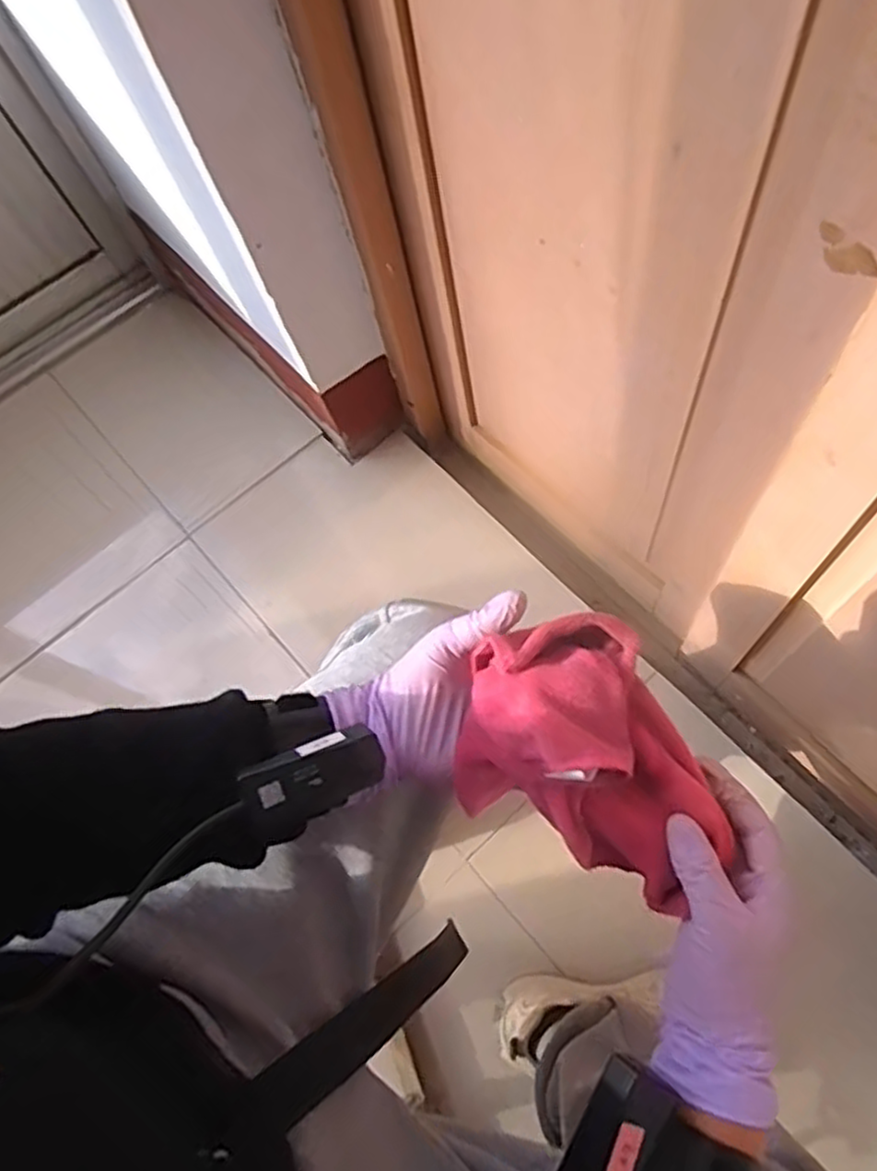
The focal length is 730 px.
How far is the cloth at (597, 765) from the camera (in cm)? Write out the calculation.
Endpoints: (528, 628), (679, 919)
Physical span ≈ 17.8 cm
Apparent span = √((679 - 528)² + (919 - 628)²) = 328 px
Depth = focal length · physical span / apparent span = 730 · 17.8 / 328 = 39.6 cm
